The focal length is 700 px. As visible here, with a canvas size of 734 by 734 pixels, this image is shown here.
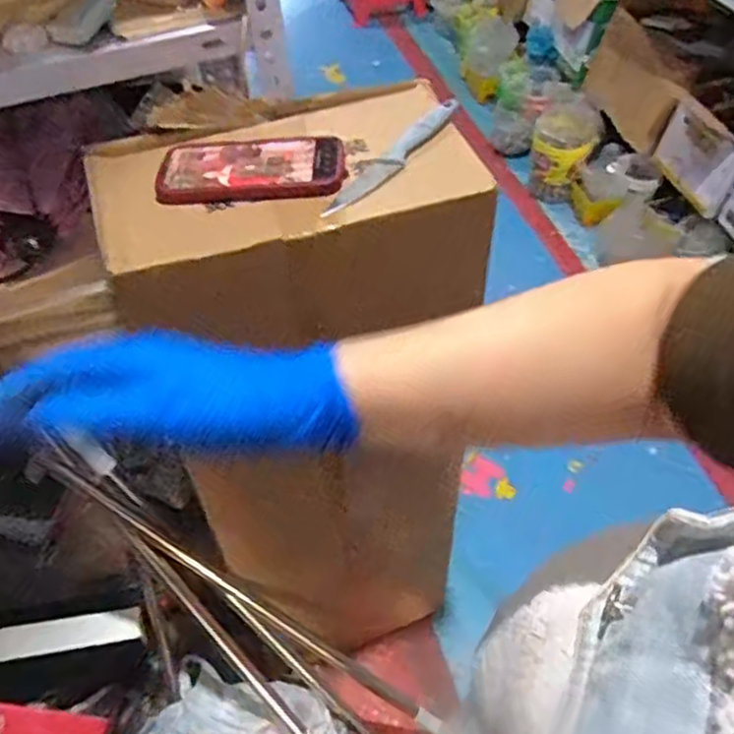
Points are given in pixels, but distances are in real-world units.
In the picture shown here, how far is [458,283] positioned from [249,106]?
26.9cm

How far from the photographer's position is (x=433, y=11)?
2.655 metres

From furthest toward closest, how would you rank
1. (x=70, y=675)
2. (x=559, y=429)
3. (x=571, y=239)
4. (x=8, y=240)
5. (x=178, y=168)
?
1. (x=571, y=239)
2. (x=70, y=675)
3. (x=8, y=240)
4. (x=178, y=168)
5. (x=559, y=429)

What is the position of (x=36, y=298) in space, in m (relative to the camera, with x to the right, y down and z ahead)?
(-0.380, -0.079, 0.807)

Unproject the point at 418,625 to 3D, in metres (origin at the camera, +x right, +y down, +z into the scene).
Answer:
(0.092, 0.459, 1.245)

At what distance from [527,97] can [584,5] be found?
1.007ft

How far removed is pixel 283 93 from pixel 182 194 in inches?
6.19

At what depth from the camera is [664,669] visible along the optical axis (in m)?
0.195

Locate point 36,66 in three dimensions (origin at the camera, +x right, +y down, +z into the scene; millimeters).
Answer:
(-292, -266, 620)

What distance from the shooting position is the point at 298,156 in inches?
24.94

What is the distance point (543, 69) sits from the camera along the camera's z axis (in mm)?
2076

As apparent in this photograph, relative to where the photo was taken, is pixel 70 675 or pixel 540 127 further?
pixel 540 127

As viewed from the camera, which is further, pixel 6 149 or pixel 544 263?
pixel 544 263

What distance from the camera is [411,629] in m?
1.241

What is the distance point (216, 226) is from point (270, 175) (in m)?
0.069

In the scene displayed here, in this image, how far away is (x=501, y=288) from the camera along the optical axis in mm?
1763

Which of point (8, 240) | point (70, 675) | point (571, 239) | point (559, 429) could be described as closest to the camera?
point (559, 429)

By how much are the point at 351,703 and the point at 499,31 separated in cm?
197.9

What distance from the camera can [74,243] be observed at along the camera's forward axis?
79.1 centimetres

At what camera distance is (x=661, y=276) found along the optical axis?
33.5 centimetres

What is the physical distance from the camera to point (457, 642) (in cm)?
124.5

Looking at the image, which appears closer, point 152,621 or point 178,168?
point 178,168

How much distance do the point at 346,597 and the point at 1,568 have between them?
21.49 inches
